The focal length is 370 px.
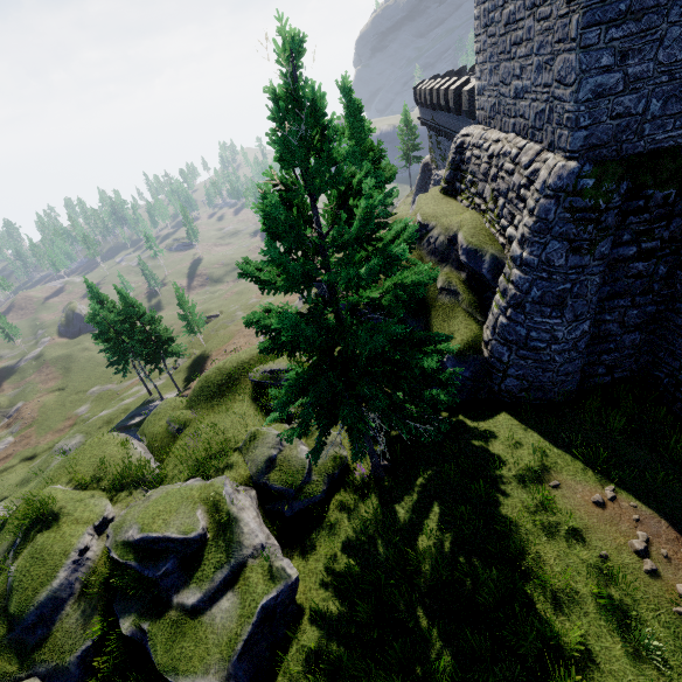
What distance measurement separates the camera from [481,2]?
1519 cm

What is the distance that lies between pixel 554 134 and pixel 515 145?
2.53 meters

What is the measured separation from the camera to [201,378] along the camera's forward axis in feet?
67.2

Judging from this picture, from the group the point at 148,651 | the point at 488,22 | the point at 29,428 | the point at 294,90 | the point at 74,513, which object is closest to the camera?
the point at 294,90

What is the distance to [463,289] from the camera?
53.7 feet

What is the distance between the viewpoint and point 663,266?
12.3 meters

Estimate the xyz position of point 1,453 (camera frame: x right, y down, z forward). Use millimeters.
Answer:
(-47188, 15592, 50862)

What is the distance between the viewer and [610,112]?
10271 millimetres

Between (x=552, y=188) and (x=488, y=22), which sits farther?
(x=488, y=22)

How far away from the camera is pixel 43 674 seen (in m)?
9.74

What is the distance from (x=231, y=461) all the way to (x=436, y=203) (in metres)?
16.0

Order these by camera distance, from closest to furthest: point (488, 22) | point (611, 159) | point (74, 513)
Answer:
point (611, 159), point (74, 513), point (488, 22)

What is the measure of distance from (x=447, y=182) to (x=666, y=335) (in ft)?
39.6

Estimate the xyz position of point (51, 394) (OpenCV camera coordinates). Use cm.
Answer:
(-4911, 894, 6206)

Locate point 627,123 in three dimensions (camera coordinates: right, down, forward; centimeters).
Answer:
(791, -604, 1042)

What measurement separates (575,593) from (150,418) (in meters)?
20.6

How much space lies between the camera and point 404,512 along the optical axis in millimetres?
11740

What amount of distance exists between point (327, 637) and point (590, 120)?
15409 mm

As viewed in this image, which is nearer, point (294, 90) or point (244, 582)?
point (294, 90)

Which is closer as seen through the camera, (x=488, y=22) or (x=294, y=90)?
(x=294, y=90)

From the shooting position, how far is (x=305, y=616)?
1030 cm

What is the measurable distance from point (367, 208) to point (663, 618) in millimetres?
10501

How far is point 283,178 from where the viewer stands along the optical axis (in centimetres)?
814
